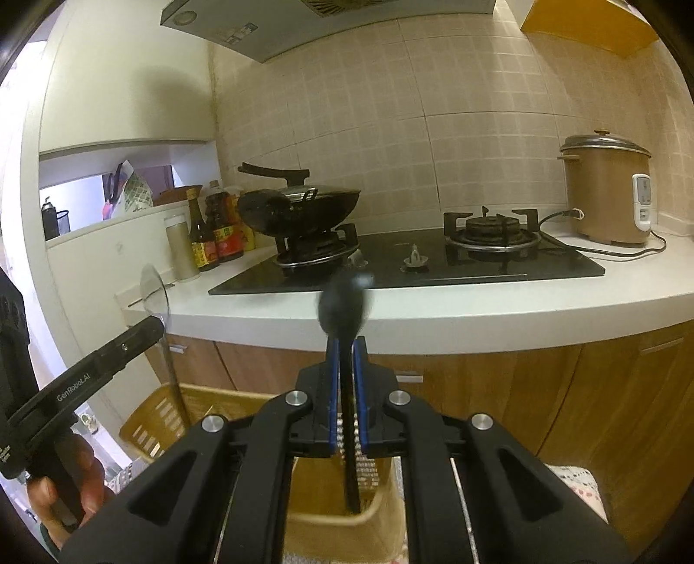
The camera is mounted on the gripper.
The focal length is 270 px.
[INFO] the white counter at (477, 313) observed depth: 264 mm
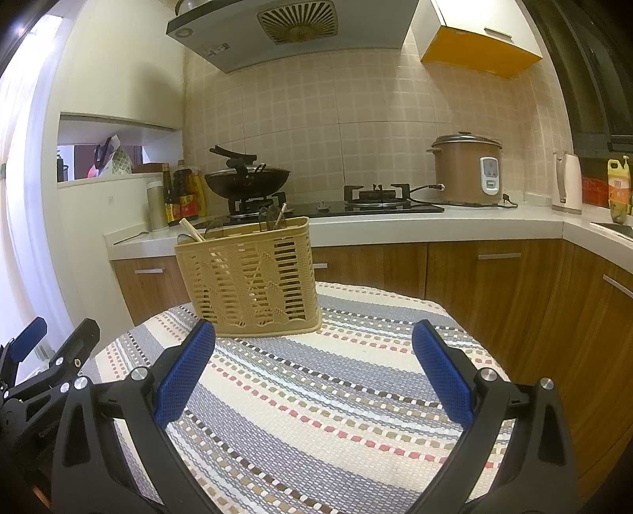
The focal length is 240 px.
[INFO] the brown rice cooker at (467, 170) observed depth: 651 mm
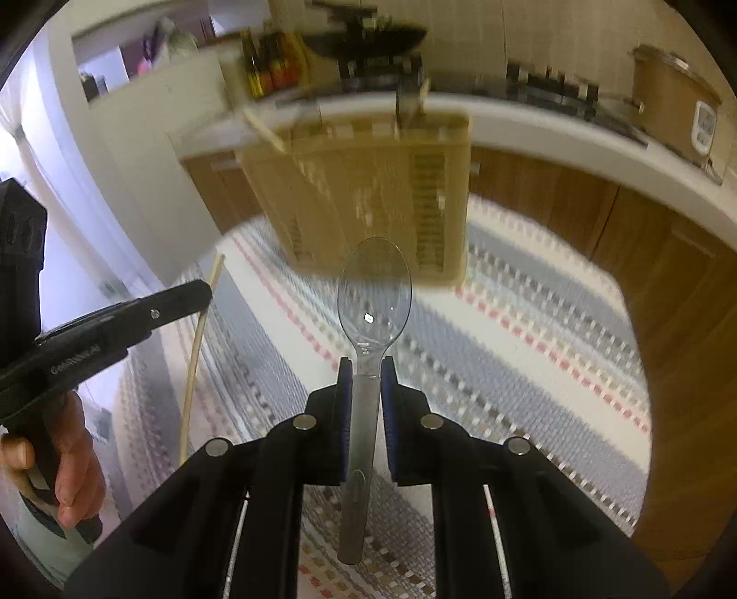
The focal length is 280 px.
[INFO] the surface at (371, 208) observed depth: 209 mm
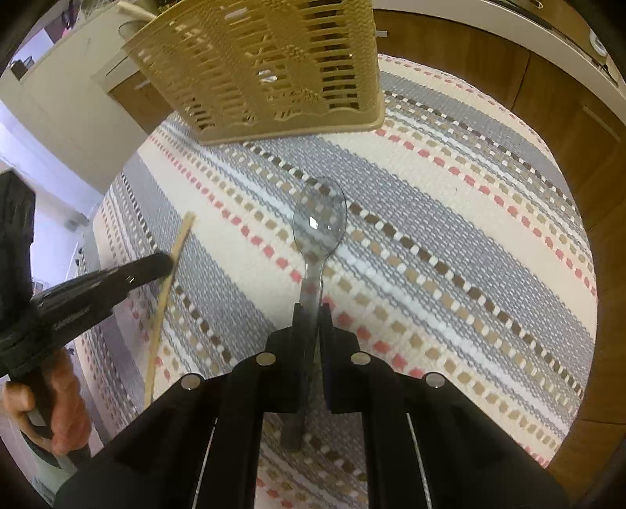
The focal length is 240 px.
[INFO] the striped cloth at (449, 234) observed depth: 132 mm
